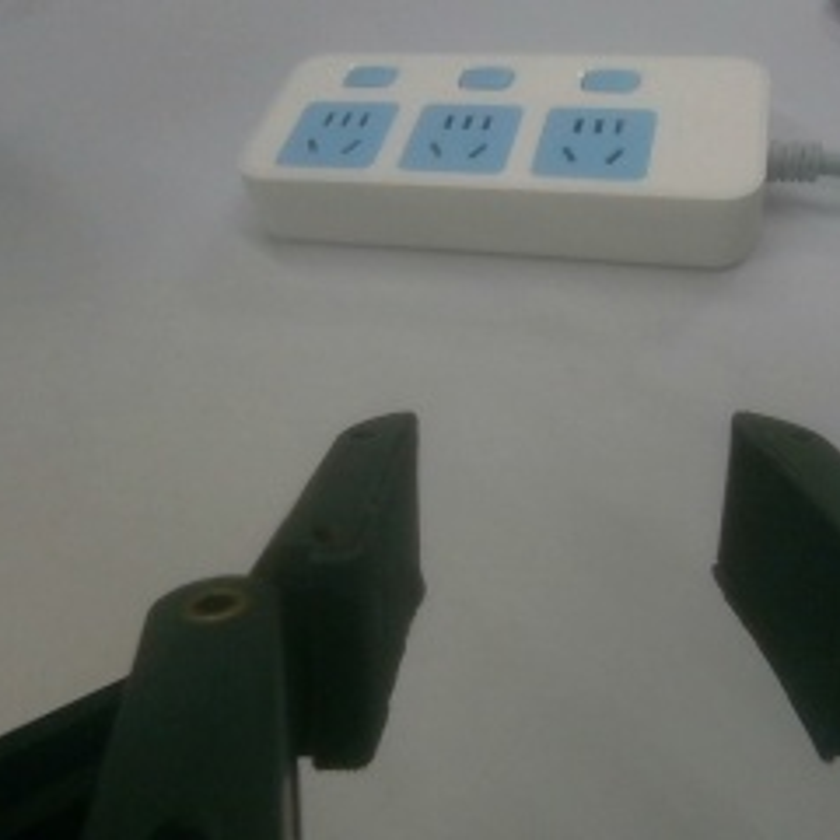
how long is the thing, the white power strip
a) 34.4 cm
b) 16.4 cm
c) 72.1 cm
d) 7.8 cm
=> b
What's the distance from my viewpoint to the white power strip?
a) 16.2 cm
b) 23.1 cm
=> b
